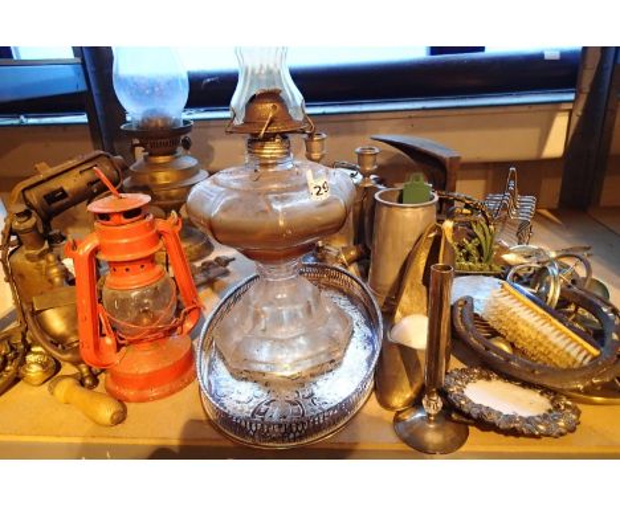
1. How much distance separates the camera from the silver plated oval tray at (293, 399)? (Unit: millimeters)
~644 mm
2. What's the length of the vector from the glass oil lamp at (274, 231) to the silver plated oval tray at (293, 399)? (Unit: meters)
~0.170 m
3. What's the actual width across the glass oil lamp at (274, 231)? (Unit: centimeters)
~15.5 cm
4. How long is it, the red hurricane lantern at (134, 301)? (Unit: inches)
~9.6 in
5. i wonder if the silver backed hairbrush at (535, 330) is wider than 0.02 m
Yes
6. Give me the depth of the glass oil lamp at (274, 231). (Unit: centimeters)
~63.1 cm
